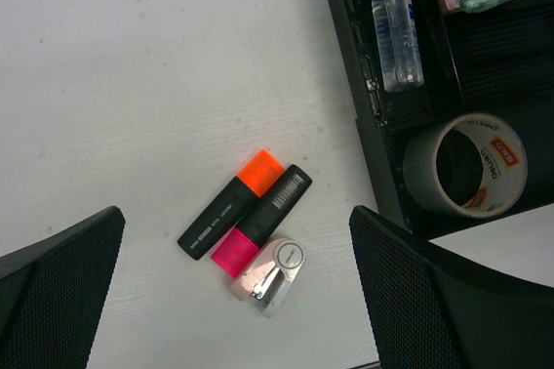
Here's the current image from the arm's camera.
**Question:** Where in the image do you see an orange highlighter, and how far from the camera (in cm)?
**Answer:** <227, 207>, 30.7 centimetres

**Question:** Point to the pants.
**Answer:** No pants in view.

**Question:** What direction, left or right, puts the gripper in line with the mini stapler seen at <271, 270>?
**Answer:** Right.

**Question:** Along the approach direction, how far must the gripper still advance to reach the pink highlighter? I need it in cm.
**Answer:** 9.4 centimetres.

